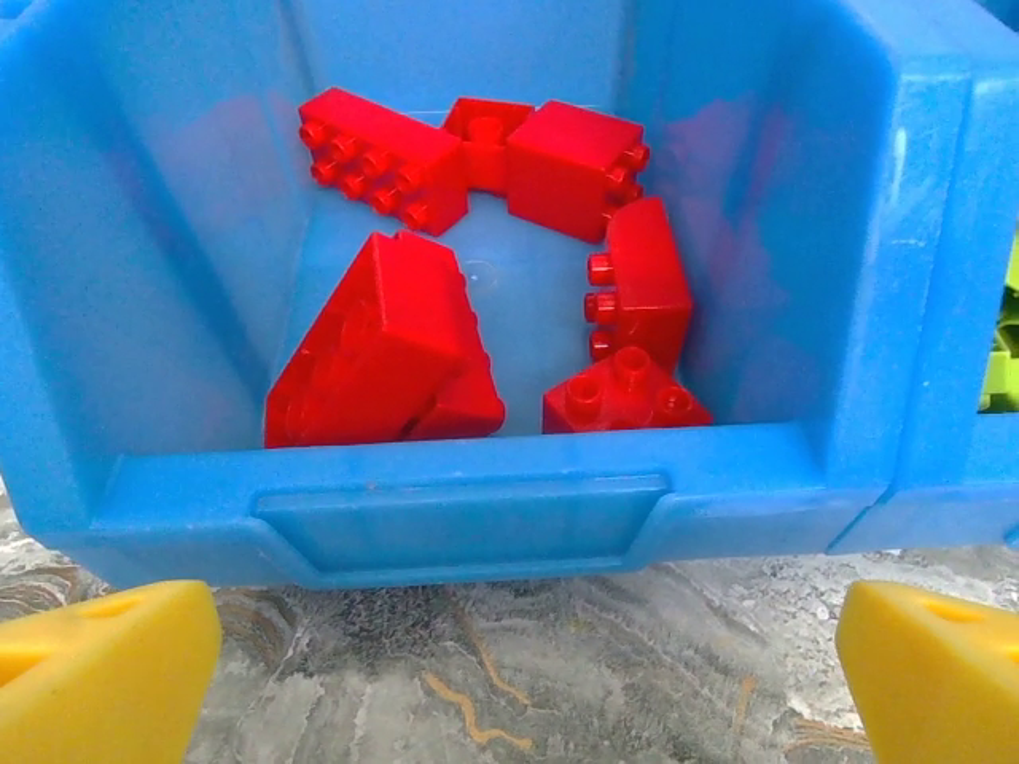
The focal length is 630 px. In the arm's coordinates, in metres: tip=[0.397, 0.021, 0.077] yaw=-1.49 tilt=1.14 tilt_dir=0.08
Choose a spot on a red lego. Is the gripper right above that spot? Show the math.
Red lego: at (394, 163)
Where the gripper would land: (525, 711)
Error right in the image ~ -0.046 m
Error up in the image ~ 0.164 m
Image right, in the arm's axes = (cos(yaw), sin(yaw)) = (cos(-1.49), sin(-1.49)) = (0.081, -0.997)
Image up, in the arm's axes = (-sin(yaw), cos(yaw)) = (0.997, 0.081)
Move = error right * image right + error up * image up = -0.046 * (0.081, -0.997) + 0.164 * (0.997, 0.081) = (0.160, 0.059) m
Target = tip + move = (0.397, 0.021) + (0.160, 0.059) = (0.557, 0.080) m
Distance to move = sqrt(0.160**2 + 0.059**2) = 0.171 m
Lined up (within 0.02 m)? 0.171 >= 0.02, so no
